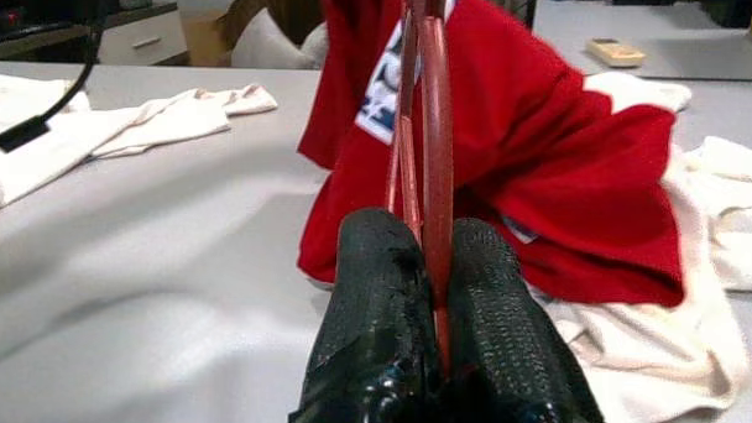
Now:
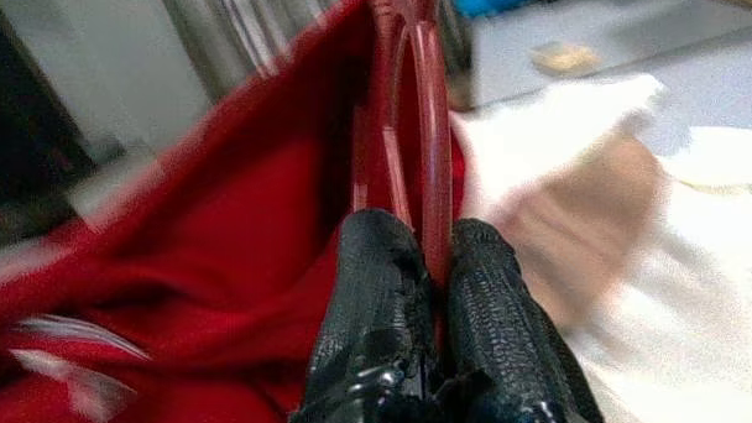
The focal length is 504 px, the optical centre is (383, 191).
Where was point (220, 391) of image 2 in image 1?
hidden
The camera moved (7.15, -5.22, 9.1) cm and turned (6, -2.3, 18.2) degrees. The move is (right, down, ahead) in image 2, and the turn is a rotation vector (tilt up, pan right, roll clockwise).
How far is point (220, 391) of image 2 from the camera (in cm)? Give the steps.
In image 1: hidden, so can't triangulate
Estimated depth ~ 24.0 cm
